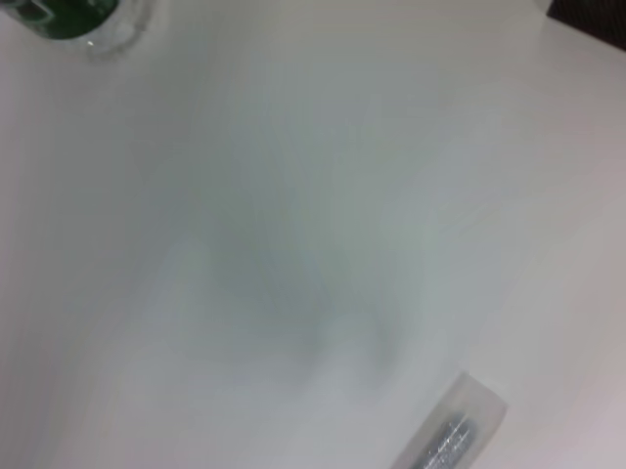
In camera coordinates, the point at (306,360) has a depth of 28 cm.
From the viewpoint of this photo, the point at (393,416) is 27 cm away.
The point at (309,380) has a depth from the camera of 28 cm.
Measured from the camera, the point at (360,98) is 28 cm away.
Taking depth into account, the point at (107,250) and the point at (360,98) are 15 cm apart.
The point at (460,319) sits 27 cm from the camera.
